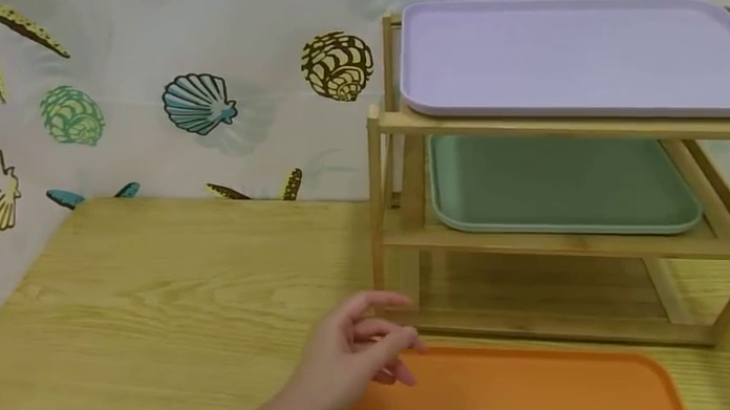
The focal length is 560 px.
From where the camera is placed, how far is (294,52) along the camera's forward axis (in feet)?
1.97

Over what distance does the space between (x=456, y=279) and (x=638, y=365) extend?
194mm

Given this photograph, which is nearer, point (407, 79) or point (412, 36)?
point (407, 79)

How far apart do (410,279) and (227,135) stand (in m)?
0.30

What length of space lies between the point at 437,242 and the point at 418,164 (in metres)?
0.12

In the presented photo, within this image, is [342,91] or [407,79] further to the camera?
[342,91]

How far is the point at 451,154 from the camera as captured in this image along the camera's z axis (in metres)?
0.60

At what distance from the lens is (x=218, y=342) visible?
614mm

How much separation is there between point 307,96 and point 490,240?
28.9 centimetres

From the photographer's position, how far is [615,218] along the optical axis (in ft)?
1.68

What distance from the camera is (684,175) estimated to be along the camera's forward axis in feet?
1.80

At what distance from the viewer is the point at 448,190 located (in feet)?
1.82

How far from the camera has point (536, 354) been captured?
555mm

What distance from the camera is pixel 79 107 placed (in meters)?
0.69

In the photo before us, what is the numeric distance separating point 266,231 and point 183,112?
0.20 meters

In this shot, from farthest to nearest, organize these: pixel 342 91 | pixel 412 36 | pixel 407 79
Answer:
pixel 342 91
pixel 412 36
pixel 407 79

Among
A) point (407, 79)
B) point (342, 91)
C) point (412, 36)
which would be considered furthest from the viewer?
point (342, 91)

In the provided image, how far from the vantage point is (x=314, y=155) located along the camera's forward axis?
2.396 feet

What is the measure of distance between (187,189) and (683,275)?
2.083ft

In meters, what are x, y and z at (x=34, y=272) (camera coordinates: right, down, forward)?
(-0.415, 0.093, 0.710)

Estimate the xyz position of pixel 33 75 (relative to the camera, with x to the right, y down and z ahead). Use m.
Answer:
(-0.389, -0.167, 0.632)

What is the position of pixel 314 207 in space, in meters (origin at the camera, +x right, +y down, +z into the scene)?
(-0.070, 0.003, 0.774)

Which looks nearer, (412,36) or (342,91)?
(412,36)
